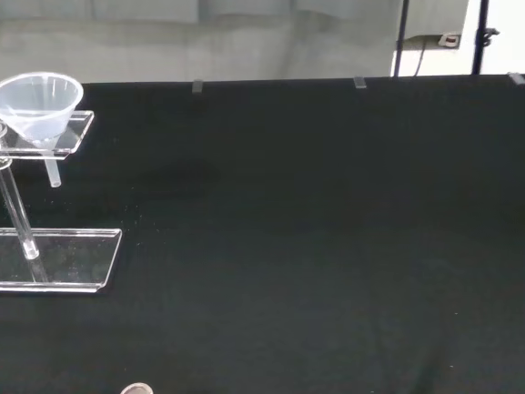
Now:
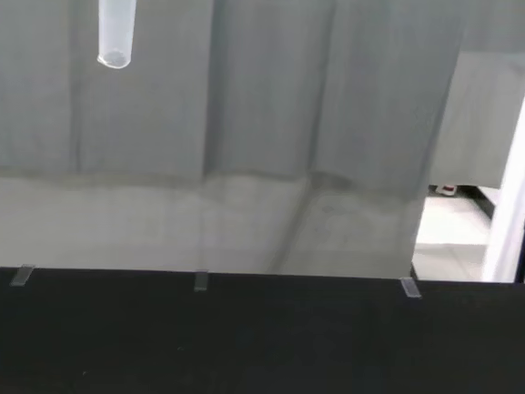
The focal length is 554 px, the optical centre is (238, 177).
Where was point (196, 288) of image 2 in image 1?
[193, 91]
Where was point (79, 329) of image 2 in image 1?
[109, 115]
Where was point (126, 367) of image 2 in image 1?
[143, 133]
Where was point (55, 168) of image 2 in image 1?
[78, 14]
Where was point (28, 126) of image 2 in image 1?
out of view
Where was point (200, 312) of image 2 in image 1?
[196, 102]
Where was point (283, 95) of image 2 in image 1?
out of view
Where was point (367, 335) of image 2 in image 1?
[319, 109]
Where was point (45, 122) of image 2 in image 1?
out of view
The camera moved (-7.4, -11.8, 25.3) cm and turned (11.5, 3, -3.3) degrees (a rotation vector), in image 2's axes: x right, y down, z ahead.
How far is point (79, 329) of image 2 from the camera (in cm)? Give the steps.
In image 1: (109, 115)
Lens distortion: small
Without the rotation = (109, 115) rotated by (-11.5, -3, 3.3) degrees = (79, 218)
Shift in y = 218 - 329 = -111 px
Pixels from centre = 218 - 177 = 41 px
Depth = (focal length * move down - pixels from centre * move ahead) / shift = (554 * (-11.8) - 41 * 25.3) / (-111) = (-6537.2 - 1037.3) / (-111) = -7574.5 / (-111) = 68.2 cm
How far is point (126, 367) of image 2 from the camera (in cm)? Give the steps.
In image 1: (143, 133)
Lens distortion: small
Without the rotation = (143, 133) rotated by (-11.5, -3, 3.3) degrees = (112, 238)
Shift in y = 238 - 367 = -129 px
Pixels from centre = 238 - 177 = 61 px
Depth = (focal length * move down - pixels from centre * move ahead) / shift = (554 * (-11.8) - 61 * 25.3) / (-129) = (-6537.2 - 1543.3) / (-129) = -8080.5 / (-129) = 62.6 cm
